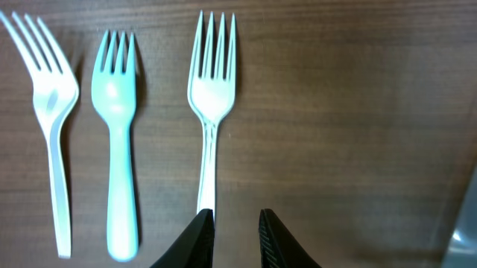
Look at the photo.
(1) From where the fingers are now, what move reaches the white fork located at (x=55, y=84)? Give all three directions. Roughly is fine.
Solution: 111 mm to the left, 35 mm up and 74 mm forward.
